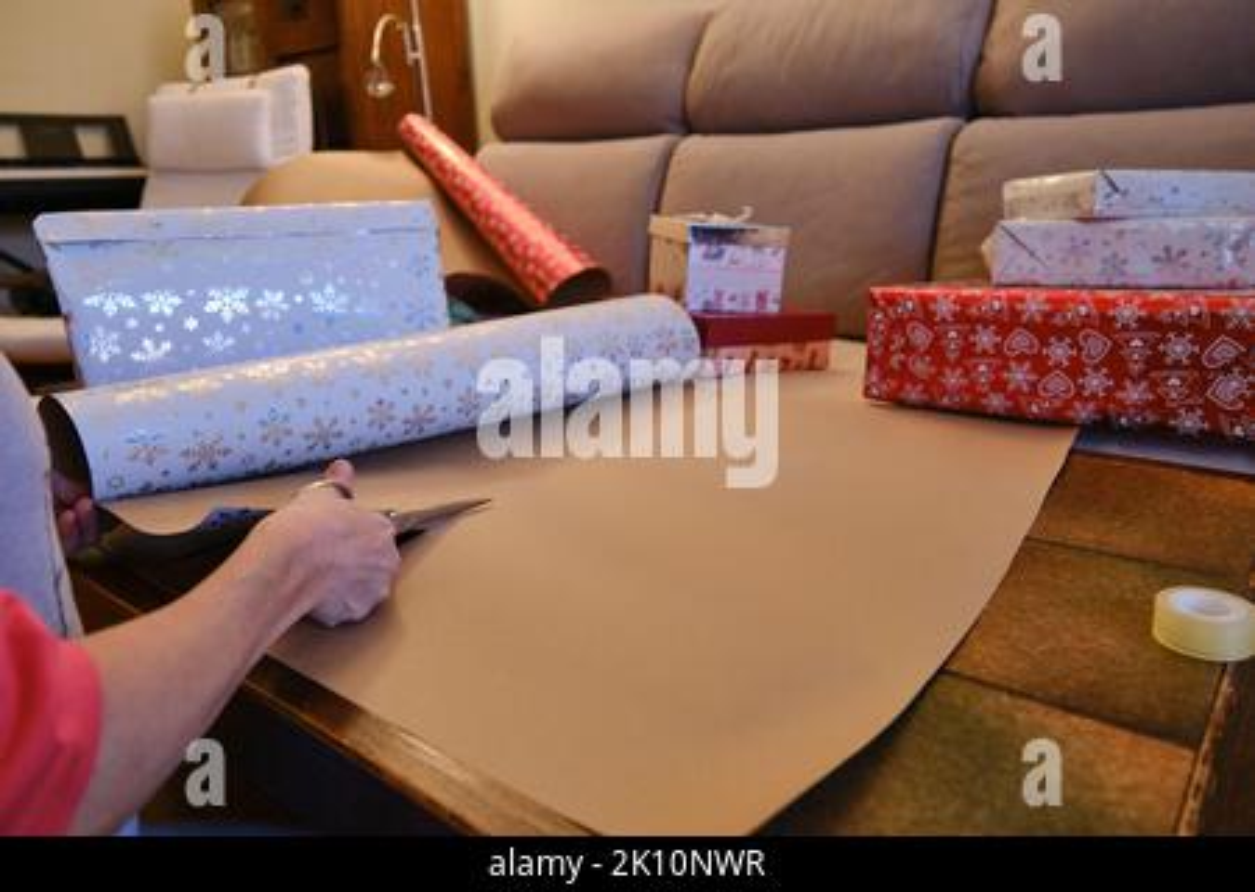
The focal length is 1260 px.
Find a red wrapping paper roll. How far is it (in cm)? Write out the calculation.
Pixel: (506, 221)
Edges: (402, 121), (592, 296)
Span in pixels = sqrt((592 - 402)**2 + (296 - 121)**2) = 258 px
Real span ~ 42.0 cm
Distance = focal length * real span / span in pixels = 1260 * 42.0 / 258 = 205.1 cm
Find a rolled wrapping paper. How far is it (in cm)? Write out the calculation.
Pixel: (336, 397)
Edges: (57, 458), (693, 330)
Span in pixels = sqrt((693 - 57)**2 + (458 - 330)**2) = 649 px
Real span ~ 63.0 cm
Distance = focal length * real span / span in pixels = 1260 * 63.0 / 649 = 122.3 cm
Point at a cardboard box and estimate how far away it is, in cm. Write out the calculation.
Pixel: (718, 263)
Edges: (651, 252), (782, 274)
Span in pixels = sqrt((782 - 651)**2 + (274 - 252)**2) = 133 px
Real span ~ 16.7 cm
Distance = focal length * real span / span in pixels = 1260 * 16.7 / 133 = 158.2 cm
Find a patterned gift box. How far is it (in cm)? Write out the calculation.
Pixel: (241, 282)
Edges: (59, 294), (439, 268)
Span in pixels = sqrt((439 - 59)**2 + (294 - 268)**2) = 381 px
Real span ~ 40.3 cm
Distance = focal length * real span / span in pixels = 1260 * 40.3 / 381 = 133.3 cm
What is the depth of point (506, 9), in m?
2.798
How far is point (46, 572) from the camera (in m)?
0.849
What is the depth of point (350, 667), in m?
0.909
